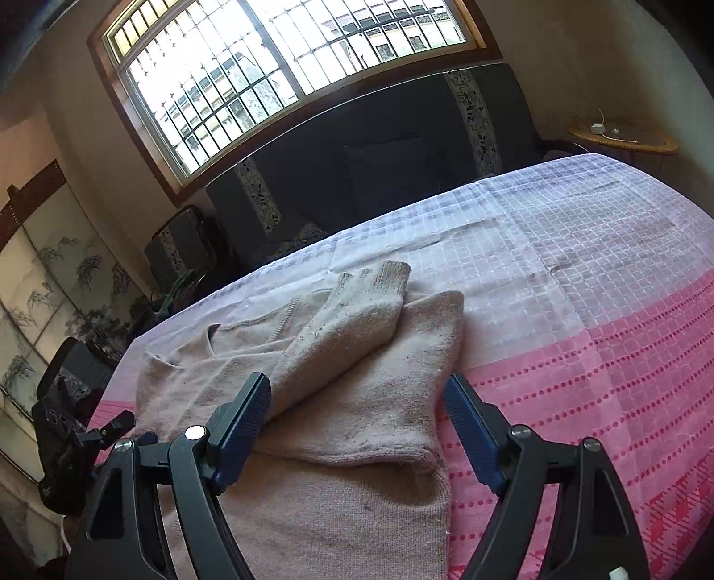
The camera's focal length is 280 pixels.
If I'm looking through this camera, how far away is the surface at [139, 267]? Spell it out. sixty-six inches
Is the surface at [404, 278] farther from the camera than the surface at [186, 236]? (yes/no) no
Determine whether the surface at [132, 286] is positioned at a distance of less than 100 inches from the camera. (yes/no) yes
